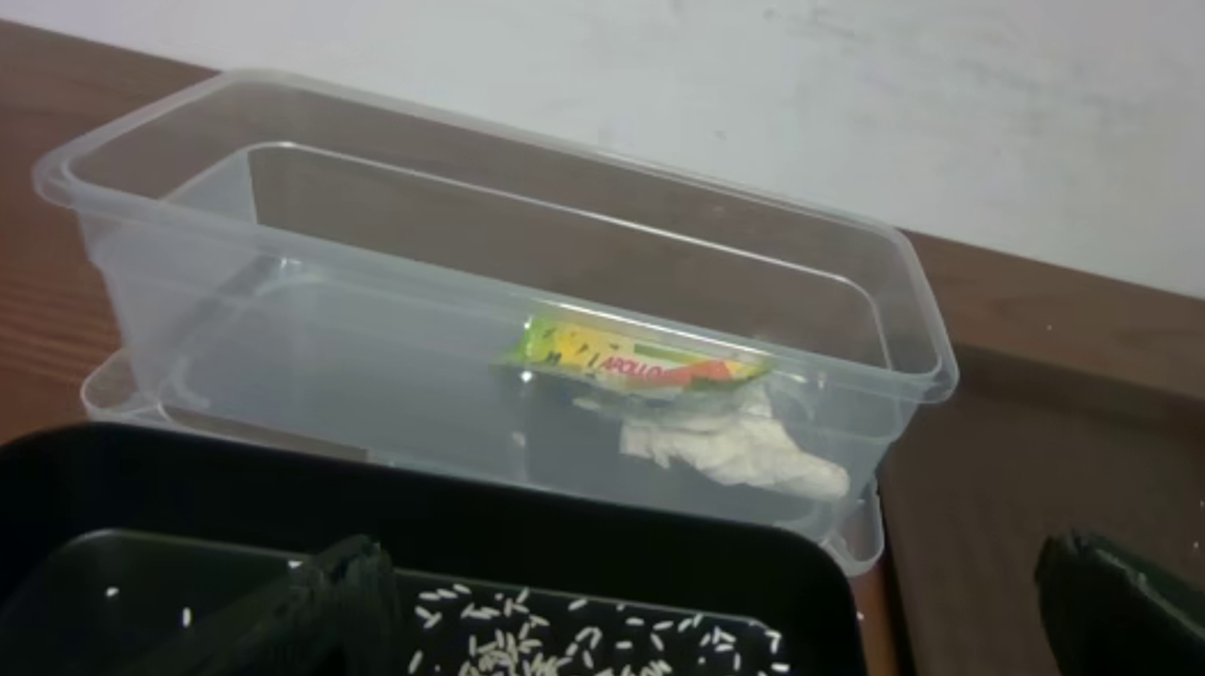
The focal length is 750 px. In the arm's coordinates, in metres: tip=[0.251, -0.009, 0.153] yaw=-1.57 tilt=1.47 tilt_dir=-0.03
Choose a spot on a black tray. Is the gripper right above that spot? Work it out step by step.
Black tray: at (170, 516)
Where the gripper would land: below the image
Offset right in the image ≈ -0.145 m
Offset up in the image ≈ 0.107 m
Image right, in the arm's axes = (cos(yaw), sin(yaw)) = (cos(-1.57), sin(-1.57)) = (0.001, -1.000)
Image up, in the arm's axes = (-sin(yaw), cos(yaw)) = (1.000, 0.001)
Move = offset right · image right + offset up · image up = -0.145 · (0.001, -1.000) + 0.107 · (1.000, 0.001) = (0.107, 0.145) m
Target = tip + move = (0.251, -0.009) + (0.107, 0.145) = (0.358, 0.136) m
Length of the move = √(0.107² + 0.145²) = 0.180 m
Lined up (within 0.02 m)? 0.180 ≥ 0.02, so no
